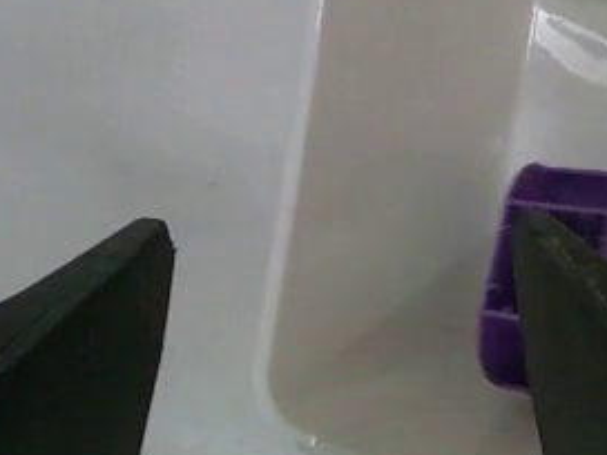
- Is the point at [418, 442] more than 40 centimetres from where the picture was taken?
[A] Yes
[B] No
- [B]
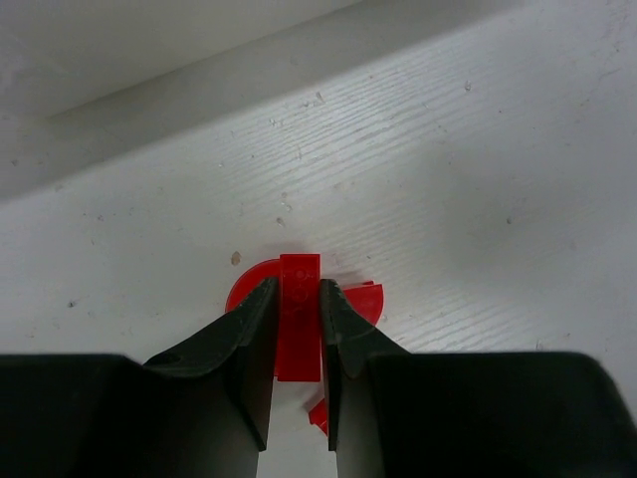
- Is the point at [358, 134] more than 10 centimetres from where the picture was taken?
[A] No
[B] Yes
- [B]
